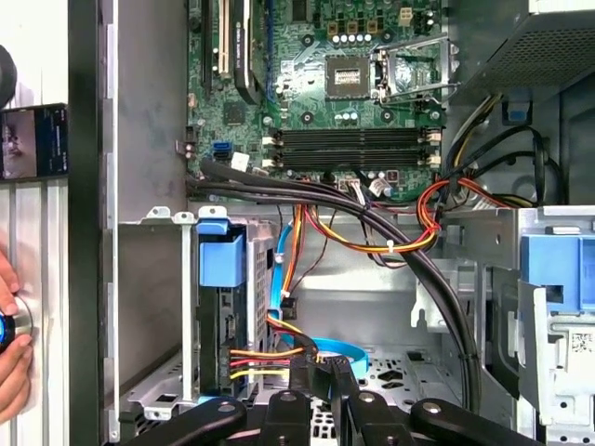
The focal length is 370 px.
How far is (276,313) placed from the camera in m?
0.286

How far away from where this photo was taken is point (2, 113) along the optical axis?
39.6 centimetres

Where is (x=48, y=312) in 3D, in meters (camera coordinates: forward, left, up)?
(0.404, 0.277, -0.095)

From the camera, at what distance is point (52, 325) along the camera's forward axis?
40.4 cm

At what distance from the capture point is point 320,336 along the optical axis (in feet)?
1.205

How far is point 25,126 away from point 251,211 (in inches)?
10.43

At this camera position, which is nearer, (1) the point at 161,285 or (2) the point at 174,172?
(1) the point at 161,285

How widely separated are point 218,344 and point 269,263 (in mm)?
81

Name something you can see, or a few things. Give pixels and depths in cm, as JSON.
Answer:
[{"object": "disk", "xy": [219, 321], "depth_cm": 22.2}, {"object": "motherboard", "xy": [316, 84], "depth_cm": 35.1}]

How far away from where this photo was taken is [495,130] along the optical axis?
34.0cm

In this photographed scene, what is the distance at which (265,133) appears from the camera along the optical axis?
0.357 m

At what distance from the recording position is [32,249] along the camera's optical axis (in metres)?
0.406

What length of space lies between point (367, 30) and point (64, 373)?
1.569 ft

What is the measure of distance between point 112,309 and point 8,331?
271mm

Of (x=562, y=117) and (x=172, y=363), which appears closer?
(x=172, y=363)

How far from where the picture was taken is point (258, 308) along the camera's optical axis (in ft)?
0.814

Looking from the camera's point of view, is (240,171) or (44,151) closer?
(240,171)

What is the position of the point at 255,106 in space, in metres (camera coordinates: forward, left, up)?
(0.358, 0.041, 0.118)
